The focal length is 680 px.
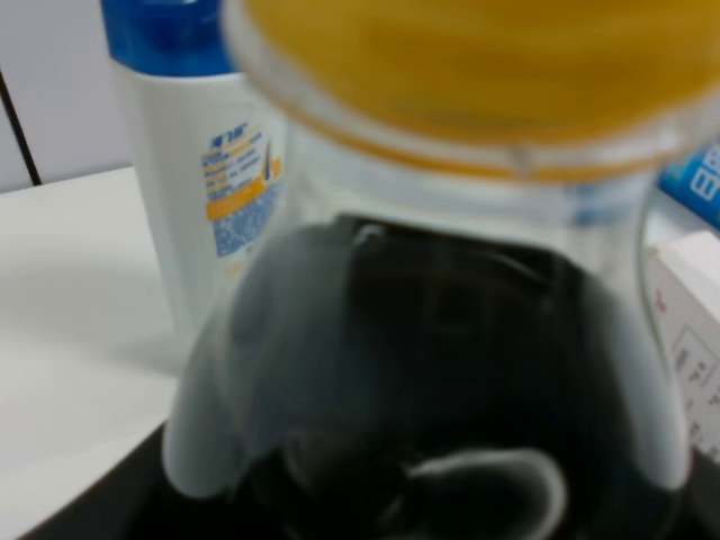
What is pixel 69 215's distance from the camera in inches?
13.16

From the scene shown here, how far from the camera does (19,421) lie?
0.824ft

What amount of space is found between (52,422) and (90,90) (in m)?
0.168

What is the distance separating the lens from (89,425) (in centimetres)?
25.2

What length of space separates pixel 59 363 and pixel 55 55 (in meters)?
0.146

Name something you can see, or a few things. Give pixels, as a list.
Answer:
- bottle [450, 372]

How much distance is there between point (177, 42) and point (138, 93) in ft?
0.061

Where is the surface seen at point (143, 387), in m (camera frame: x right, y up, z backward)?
(-0.086, -0.044, -0.266)

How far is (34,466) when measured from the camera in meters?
0.239

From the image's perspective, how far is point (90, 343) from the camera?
27.9cm

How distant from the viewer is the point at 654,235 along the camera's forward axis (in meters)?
0.356

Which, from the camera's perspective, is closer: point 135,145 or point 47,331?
point 135,145

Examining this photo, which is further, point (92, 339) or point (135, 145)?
point (92, 339)

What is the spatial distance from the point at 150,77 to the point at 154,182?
0.113 ft

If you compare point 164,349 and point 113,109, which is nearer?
point 164,349

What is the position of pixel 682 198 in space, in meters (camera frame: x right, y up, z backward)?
(0.169, 0.040, -0.367)

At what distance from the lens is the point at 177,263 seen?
0.217 m

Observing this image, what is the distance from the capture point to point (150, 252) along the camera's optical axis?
1.052 feet
